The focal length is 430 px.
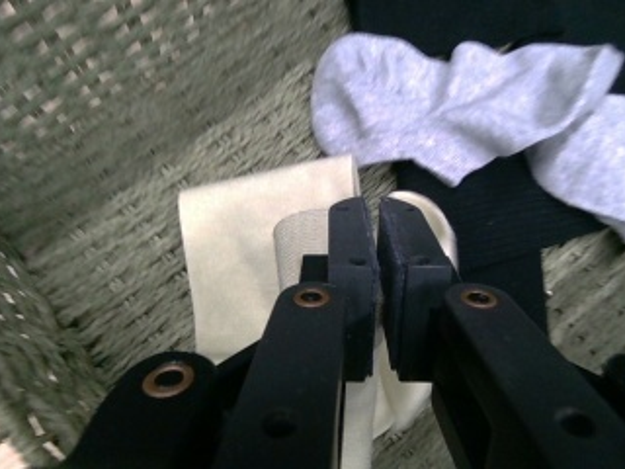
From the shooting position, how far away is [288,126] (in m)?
0.21

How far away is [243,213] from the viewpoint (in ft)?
0.62

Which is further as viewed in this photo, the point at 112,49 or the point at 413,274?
the point at 112,49

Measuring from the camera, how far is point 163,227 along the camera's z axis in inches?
8.01

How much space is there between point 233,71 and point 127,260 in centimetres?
10.5

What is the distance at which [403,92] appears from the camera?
19.7cm

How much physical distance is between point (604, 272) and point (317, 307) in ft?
0.63

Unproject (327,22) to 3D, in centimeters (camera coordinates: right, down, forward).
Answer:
(0.8, -10.9, 21.7)

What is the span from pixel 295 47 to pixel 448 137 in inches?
3.60

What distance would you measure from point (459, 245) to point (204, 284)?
114 mm

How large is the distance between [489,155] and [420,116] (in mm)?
35

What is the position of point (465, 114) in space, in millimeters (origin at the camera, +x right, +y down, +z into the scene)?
(66, -52, 177)

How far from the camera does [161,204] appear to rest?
8.07 inches

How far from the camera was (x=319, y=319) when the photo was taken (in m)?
0.07

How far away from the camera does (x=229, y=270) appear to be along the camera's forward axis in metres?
0.19

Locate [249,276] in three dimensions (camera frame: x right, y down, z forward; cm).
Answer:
(-2.7, 1.8, 18.9)

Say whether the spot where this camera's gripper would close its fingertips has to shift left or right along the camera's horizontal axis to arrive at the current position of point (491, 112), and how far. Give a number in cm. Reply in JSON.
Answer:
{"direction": "right", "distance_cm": 5.7}

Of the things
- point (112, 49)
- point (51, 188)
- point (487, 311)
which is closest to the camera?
point (487, 311)

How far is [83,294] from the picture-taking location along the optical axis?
19.9cm

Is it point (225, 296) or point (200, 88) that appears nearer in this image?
point (225, 296)

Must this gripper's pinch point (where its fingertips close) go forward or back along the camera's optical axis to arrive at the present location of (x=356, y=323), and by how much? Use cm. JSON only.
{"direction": "back", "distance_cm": 2.5}

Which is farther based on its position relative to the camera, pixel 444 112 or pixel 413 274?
pixel 444 112

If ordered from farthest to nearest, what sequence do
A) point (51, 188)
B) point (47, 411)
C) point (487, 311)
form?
point (51, 188)
point (47, 411)
point (487, 311)

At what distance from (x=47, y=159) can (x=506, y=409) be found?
0.730ft

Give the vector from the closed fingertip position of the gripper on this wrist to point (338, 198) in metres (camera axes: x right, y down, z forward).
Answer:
(-0.007, -0.018, 0.072)

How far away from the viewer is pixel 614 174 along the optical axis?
17.5 centimetres

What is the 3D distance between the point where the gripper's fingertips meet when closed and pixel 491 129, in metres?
0.09
